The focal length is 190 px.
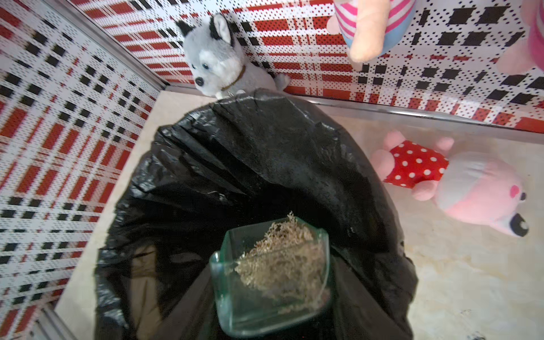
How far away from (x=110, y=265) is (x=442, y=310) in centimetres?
44.2

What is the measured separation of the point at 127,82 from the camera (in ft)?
2.117

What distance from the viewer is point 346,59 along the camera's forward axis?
14.57 inches

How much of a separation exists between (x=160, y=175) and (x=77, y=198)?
0.649 metres

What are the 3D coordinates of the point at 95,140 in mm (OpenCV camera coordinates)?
(-565, -77, 601)

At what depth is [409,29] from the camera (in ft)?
0.924

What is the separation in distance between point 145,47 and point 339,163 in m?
0.667

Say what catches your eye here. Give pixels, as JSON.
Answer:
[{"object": "clear tray", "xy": [271, 282]}]

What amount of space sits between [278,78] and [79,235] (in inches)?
30.57

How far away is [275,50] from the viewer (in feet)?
1.355

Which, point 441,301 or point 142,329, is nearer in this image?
point 142,329

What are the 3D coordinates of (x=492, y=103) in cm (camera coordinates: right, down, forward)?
(38.8, -10.6, 33.8)

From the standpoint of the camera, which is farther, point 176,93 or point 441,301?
point 176,93

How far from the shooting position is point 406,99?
1.326ft

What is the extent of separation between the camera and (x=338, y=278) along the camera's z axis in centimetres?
7.9

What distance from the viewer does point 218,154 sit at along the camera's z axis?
20.8 centimetres

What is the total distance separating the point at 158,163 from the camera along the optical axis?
0.181m

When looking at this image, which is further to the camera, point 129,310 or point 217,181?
point 217,181
